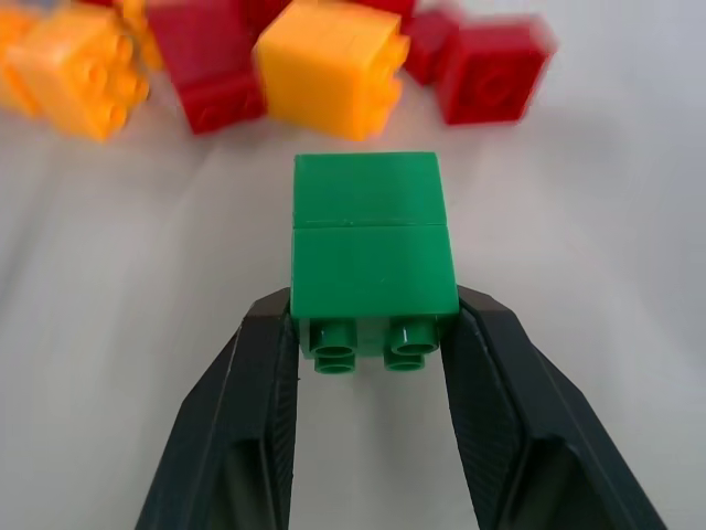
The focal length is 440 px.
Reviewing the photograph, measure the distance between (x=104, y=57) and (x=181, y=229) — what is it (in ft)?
0.213

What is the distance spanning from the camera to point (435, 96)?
175 mm

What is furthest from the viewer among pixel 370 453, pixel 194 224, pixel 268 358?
pixel 194 224

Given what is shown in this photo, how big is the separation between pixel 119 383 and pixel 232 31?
0.126m

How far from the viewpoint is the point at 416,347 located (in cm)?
8.7

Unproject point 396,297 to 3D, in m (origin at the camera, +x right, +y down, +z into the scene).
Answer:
(0.009, 0.007, 0.082)

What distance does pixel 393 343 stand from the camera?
86 millimetres

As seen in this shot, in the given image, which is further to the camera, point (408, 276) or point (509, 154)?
point (509, 154)

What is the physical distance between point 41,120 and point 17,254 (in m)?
0.060

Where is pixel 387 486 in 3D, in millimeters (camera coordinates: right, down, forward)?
(8, 47, 91)

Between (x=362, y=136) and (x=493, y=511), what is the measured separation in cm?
12.8

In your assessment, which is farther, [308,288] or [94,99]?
[94,99]

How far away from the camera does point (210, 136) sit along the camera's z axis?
162 millimetres

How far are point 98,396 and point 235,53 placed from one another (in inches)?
4.82

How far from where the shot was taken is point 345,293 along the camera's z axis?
3.24 inches

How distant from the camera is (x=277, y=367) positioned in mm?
67

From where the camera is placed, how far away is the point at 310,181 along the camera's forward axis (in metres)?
0.093

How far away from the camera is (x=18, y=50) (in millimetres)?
137

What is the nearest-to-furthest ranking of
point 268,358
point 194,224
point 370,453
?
point 268,358 → point 370,453 → point 194,224

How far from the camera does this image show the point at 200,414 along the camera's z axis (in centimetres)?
6.1

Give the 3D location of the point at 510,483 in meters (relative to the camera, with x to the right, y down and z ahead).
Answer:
(0.023, 0.031, 0.061)

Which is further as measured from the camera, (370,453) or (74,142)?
(74,142)

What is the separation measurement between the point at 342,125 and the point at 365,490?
0.384 ft
